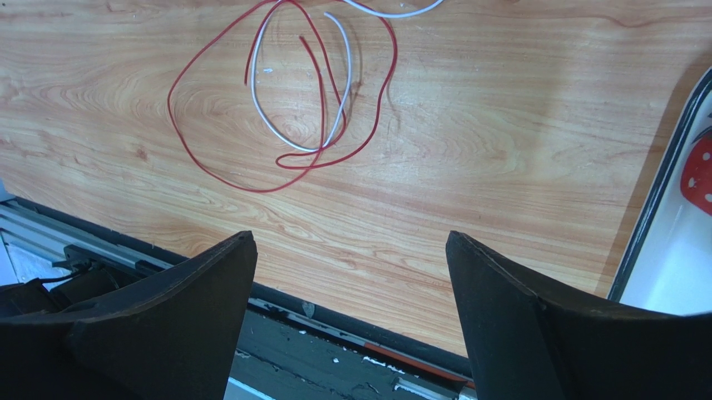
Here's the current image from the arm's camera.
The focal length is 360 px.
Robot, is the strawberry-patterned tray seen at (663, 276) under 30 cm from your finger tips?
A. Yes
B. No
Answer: A. Yes
